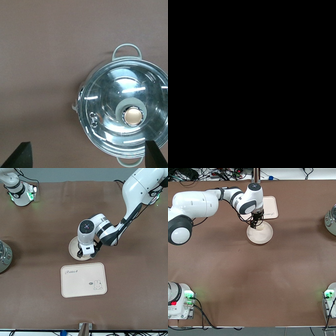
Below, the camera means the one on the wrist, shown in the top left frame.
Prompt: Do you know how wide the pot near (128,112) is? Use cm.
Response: 25.0 centimetres.

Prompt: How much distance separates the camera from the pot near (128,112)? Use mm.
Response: 410 millimetres.

